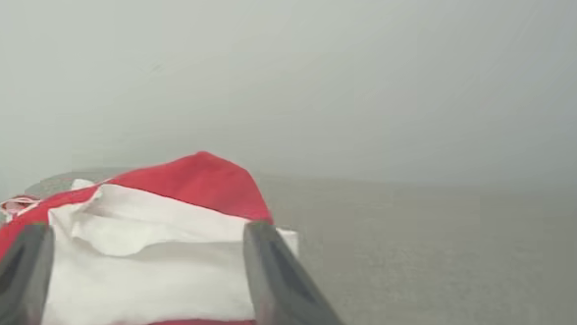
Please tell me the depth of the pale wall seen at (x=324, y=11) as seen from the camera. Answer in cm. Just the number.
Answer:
57.6
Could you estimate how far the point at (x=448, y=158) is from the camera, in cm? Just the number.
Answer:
65.7
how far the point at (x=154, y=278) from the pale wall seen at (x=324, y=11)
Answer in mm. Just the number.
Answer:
425
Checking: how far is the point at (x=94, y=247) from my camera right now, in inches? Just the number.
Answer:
9.1
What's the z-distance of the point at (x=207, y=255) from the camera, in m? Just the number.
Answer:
0.242
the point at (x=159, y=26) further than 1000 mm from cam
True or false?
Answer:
false
